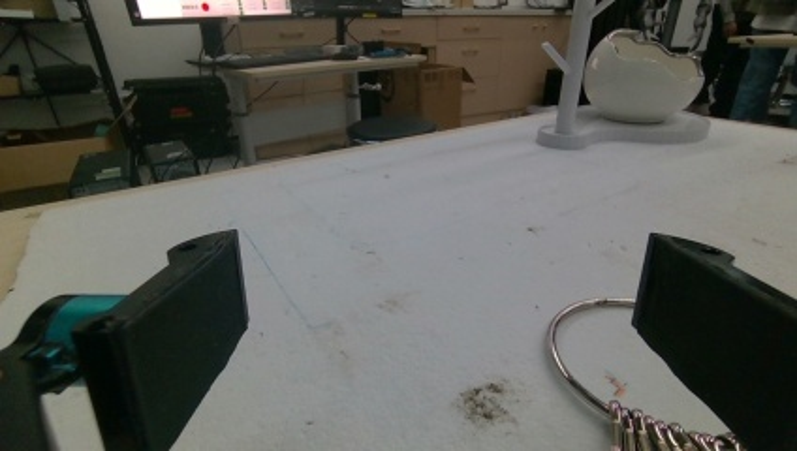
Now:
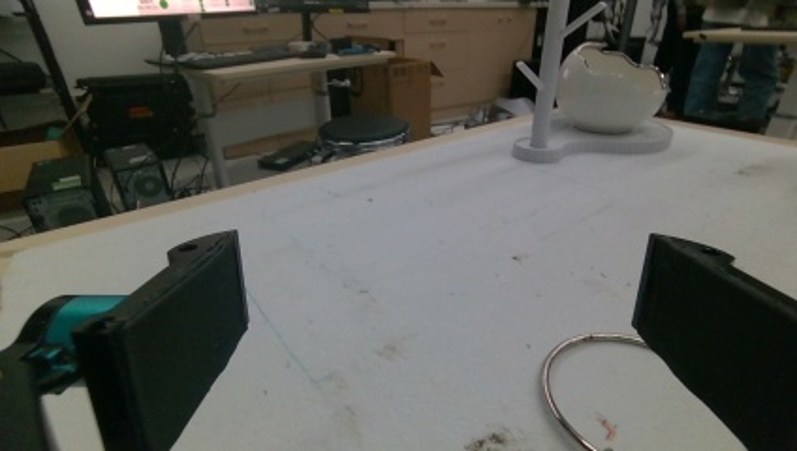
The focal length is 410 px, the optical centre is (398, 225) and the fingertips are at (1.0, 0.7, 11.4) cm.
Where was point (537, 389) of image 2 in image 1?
[542, 346]
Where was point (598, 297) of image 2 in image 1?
[616, 267]
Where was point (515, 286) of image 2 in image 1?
[528, 254]
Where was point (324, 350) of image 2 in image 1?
[324, 301]
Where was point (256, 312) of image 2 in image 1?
[262, 267]
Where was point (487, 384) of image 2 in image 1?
[489, 339]
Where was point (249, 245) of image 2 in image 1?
[263, 211]
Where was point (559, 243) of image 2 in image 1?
[578, 218]
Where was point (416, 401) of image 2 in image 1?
[413, 350]
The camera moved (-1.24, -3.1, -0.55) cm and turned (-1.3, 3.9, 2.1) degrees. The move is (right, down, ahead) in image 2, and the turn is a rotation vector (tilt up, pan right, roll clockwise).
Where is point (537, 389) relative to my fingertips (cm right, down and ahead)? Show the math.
In image 1: (542, 346)
Lens distortion: small
Without the rotation = (542, 346) rotated by (1.3, -3.9, -2.1) degrees = (515, 329)
Disparity in y = 329 - 389 = -60 px
Pixels from centre = 329 - 225 = 104 px
Depth = (focal length * move down - pixels from centre * move ahead) / disparity = (410 * (-3.1) - 104 * (-0.55)) / (-60) = (-1271 - (-57.2)) / (-60) = -1213.8 / (-60) = 20.2 cm
Right of the camera = (x - centre x) * depth / focal length = (537 - 398) * 20.2 / 410 = 6.8 cm
Down from the camera = (y - centre y) * depth / focal length = (389 - 225) * 20.2 / 410 = 8.1 cm
From the fingertips = (right, down, depth) - fingertips = (6.8, 8.1, 20.2) - (1.0, 0.7, 11.4) = (5.8, 7.4, 8.8) cm
Would the fingertips close on that exact spot? no
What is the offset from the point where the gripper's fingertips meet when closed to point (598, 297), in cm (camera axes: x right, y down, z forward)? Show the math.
In image 1: (616, 267)
Lens distortion: small
Without the rotation = (616, 267) rotated by (1.3, -3.9, -2.1) degrees = (582, 249)
Disparity in y = 249 - 297 = -48 px
Pixels from centre = 249 - 225 = 24 px
Depth = (focal length * move down - pixels from centre * move ahead) / disparity = (410 * (-3.1) - 24 * (-0.55)) / (-48) = (-1271 - (-13.2)) / (-48) = -1257.8 / (-48) = 26.2 cm
Right of the camera ~ 12.9 cm
Down from the camera ~ 4.7 cm
From the fingertips = (right, down, depth) - fingertips = (12.9, 4.7, 26.2) - (1.0, 0.7, 11.4) = (11.9, 4.0, 14.8) cm
Would the fingertips close on that exact spot? no
